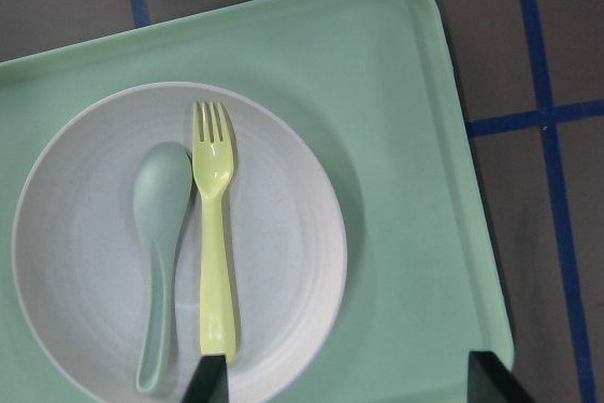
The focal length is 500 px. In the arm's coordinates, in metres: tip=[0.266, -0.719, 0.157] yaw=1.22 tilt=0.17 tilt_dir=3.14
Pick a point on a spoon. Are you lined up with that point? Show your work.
Spoon: pixel (163, 176)
Spot straight below the gripper: (344, 299)
Gap right in the image ≈ -0.108 m
Gap up in the image ≈ 0.078 m
Image right, in the arm's axes = (cos(yaw), sin(yaw)) = (cos(1.22), sin(1.22)) = (0.344, 0.939)
Image up, in the arm's axes = (-sin(yaw), cos(yaw)) = (-0.939, 0.344)
Move = gap right * image right + gap up * image up = -0.108 * (0.344, 0.939) + 0.078 * (-0.939, 0.344) = (-0.110, -0.075) m
Goal = tip + move = (0.266, -0.719) + (-0.110, -0.075) = (0.156, -0.794) m
Length of the move = sqrt((-0.110)^2 + (-0.075)^2) = 0.133 m
Lined up (within 0.02 m)? 0.133 >= 0.02, so no
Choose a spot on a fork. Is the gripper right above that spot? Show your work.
Fork: pixel (212, 138)
Spot straight below the gripper: (344, 299)
Gap right in the image ≈ -0.078 m
Gap up in the image ≈ 0.100 m
Image right, in the arm's axes = (cos(yaw), sin(yaw)) = (cos(1.22), sin(1.22)) = (0.344, 0.939)
Image up, in the arm's axes = (-sin(yaw), cos(yaw)) = (-0.939, 0.344)
Move = gap right * image right + gap up * image up = -0.078 * (0.344, 0.939) + 0.100 * (-0.939, 0.344) = (-0.121, -0.039) m
Goal = tip + move = (0.266, -0.719) + (-0.121, -0.039) = (0.145, -0.758) m
Length of the move = sqrt((-0.121)^2 + (-0.039)^2) = 0.127 m
Lined up (within 0.02 m)? 0.127 >= 0.02, so no
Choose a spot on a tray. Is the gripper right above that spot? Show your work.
Tray: pixel (345, 57)
Spot straight below the gripper: (344, 299)
Gap right in the image ≈ 0.004 m
Gap up in the image ≈ 0.149 m
Image right, in the arm's axes = (cos(yaw), sin(yaw)) = (cos(1.22), sin(1.22)) = (0.344, 0.939)
Image up, in the arm's axes = (-sin(yaw), cos(yaw)) = (-0.939, 0.344)
Move = gap right * image right + gap up * image up = 0.004 * (0.344, 0.939) + 0.149 * (-0.939, 0.344) = (-0.139, 0.055) m
Goal = tip + move = (0.266, -0.719) + (-0.139, 0.055) = (0.127, -0.664) m
Length of the move = sqrt((-0.139)^2 + 0.055^2) = 0.149 m
Lined up (within 0.02 m)? 0.149 >= 0.02, so no
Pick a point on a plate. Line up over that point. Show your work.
Plate: pixel (77, 257)
Spot straight below the gripper: (344, 299)
Gap right in the image ≈ -0.167 m
Gap up in the image ≈ 0.028 m
Image right, in the arm's axes = (cos(yaw), sin(yaw)) = (cos(1.22), sin(1.22)) = (0.344, 0.939)
Image up, in the arm's axes = (-sin(yaw), cos(yaw)) = (-0.939, 0.344)
Move = gap right * image right + gap up * image up = -0.167 * (0.344, 0.939) + 0.028 * (-0.939, 0.344) = (-0.084, -0.147) m
Goal = tip + move = (0.266, -0.719) + (-0.084, -0.147) = (0.182, -0.866) m
Length of the move = sqrt((-0.084)^2 + (-0.147)^2) = 0.169 m
Lined up already (within 0.02 m)? 0.169 >= 0.02, so no
